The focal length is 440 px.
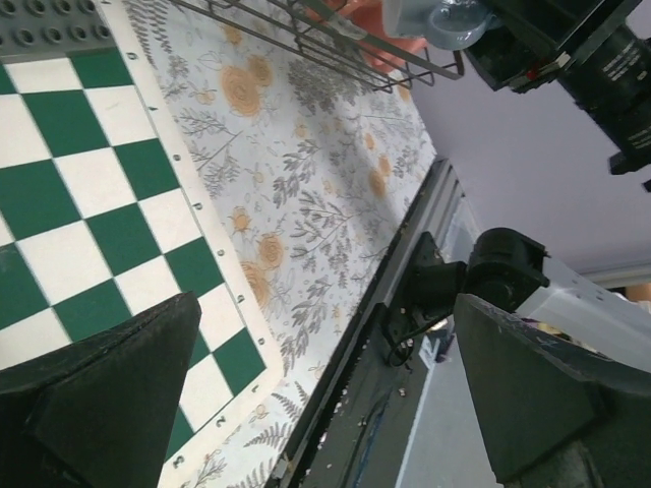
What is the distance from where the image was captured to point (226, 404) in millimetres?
298

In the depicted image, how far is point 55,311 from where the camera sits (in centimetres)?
22.7

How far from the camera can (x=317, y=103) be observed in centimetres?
47.5

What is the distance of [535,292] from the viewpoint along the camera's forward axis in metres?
0.448

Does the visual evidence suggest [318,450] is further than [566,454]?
Yes

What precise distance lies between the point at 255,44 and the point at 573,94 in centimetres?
27.9

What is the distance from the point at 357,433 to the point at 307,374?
0.285 feet

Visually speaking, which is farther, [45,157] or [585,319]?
[585,319]

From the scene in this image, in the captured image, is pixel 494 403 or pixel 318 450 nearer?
pixel 494 403

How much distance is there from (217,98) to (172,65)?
4.2cm

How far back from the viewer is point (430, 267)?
530mm

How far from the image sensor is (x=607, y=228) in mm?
735

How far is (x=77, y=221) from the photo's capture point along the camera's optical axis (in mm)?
247

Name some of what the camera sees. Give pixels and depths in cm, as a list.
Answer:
- chessboard (49,202): 23.7 cm

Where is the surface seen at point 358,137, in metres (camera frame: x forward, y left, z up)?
(0.531, -0.040, 0.128)

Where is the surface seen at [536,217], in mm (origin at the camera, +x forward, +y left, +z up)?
(773, -377, 48)

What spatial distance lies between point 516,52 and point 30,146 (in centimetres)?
33.6

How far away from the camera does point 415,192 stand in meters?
0.628
